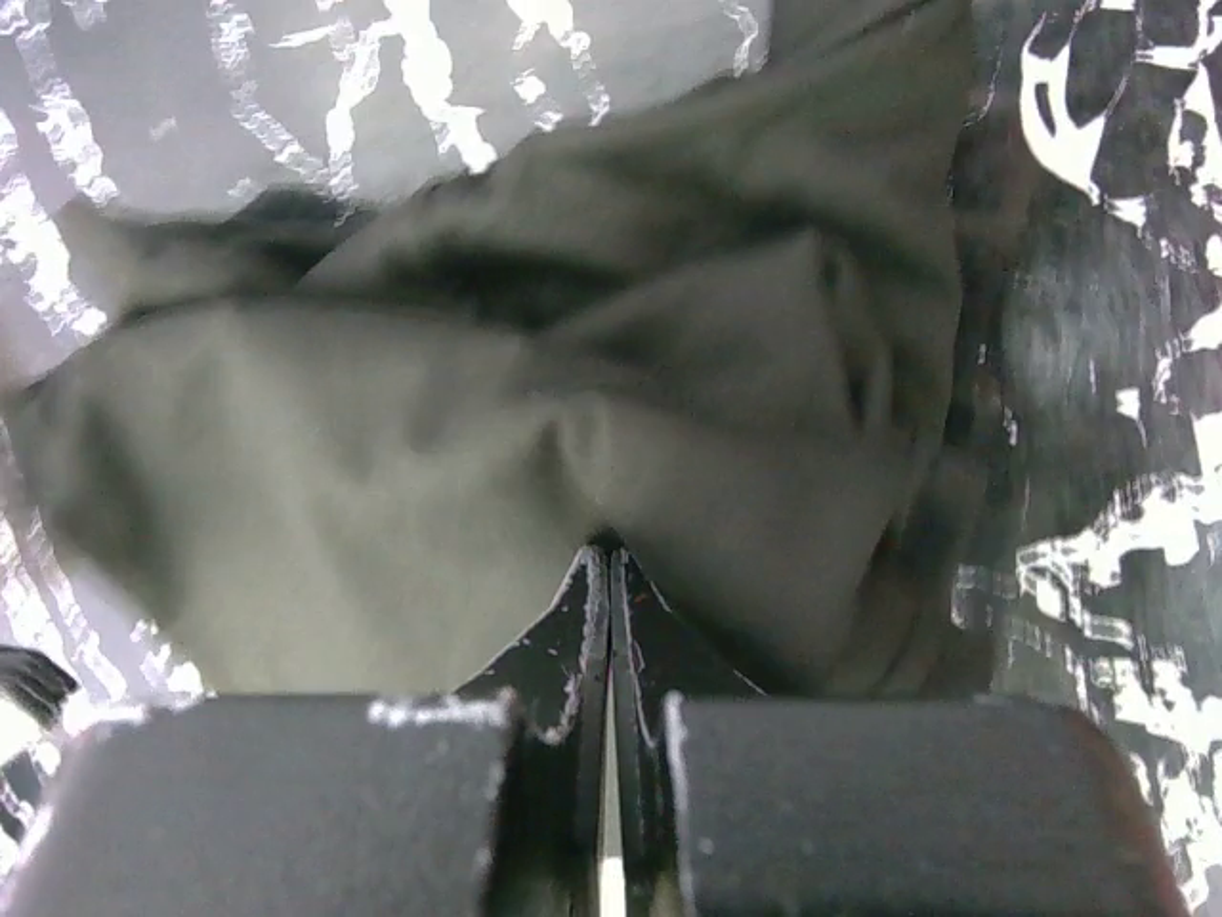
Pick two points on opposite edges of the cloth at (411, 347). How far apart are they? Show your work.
Physical span ≈ 19.6 cm
Edges: (84, 347), (951, 347)
Span in the image = 951 - 84 = 867 px
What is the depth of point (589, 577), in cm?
12.5
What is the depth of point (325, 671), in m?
0.181
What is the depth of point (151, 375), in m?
0.170
